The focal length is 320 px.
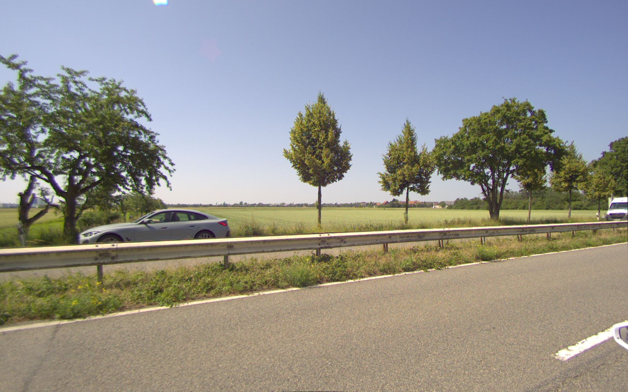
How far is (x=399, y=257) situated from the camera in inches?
275

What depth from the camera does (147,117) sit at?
58.4ft

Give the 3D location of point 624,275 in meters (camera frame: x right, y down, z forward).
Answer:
(6.43, 1.56, 6.71)

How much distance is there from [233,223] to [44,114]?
368 inches

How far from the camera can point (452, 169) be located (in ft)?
107

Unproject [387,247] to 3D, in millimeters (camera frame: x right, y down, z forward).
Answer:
(1875, 1251, 8460)

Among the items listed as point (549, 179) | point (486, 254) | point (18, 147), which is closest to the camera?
point (486, 254)

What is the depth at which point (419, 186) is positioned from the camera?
95.9 ft

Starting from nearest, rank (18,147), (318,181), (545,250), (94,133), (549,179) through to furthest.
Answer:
(545,250), (94,133), (18,147), (318,181), (549,179)

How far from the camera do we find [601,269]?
7255mm

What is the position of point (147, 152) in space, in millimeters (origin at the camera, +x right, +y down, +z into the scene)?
(-8027, -2103, 15267)

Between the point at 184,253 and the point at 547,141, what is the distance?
33.0 meters

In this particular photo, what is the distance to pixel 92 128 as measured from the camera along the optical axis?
14145mm

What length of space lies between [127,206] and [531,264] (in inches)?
2529

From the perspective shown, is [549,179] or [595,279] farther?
[549,179]

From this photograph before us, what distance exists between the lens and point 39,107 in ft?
46.0

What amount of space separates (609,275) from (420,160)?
22.4 meters

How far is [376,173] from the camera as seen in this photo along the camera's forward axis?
1217 inches

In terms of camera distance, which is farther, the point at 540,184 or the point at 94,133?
the point at 540,184

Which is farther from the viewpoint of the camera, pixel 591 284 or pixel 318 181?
pixel 318 181

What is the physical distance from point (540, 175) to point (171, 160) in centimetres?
3985

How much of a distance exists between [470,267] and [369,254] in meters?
2.30

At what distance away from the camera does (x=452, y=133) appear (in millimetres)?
32535
